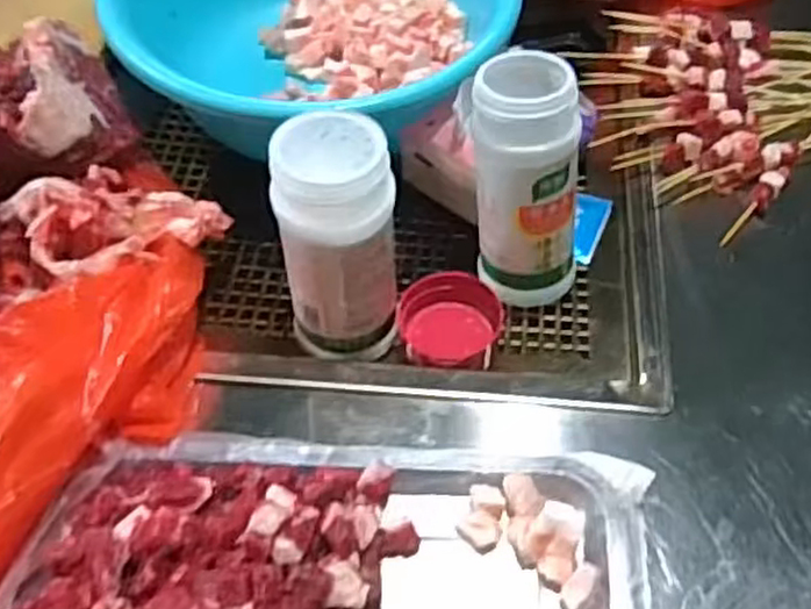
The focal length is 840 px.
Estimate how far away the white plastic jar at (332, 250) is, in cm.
47.9
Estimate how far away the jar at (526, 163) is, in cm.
51.9
